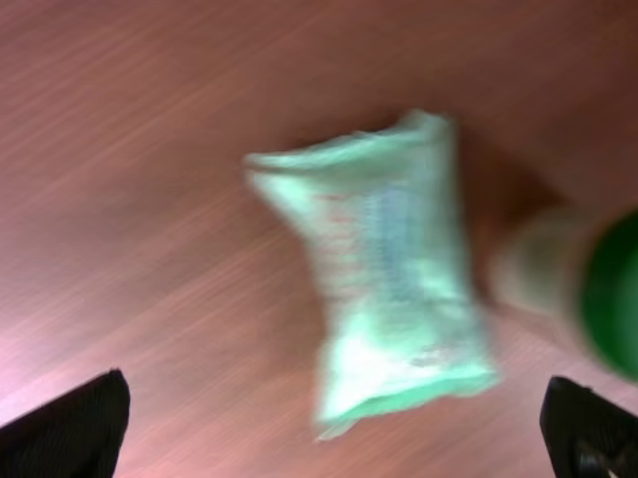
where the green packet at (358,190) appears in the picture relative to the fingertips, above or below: above
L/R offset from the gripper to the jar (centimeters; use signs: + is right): 10
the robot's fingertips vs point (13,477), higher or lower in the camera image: higher
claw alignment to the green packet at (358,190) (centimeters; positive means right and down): [1, -1]
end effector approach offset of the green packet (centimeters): 12
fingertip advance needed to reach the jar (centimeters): 5
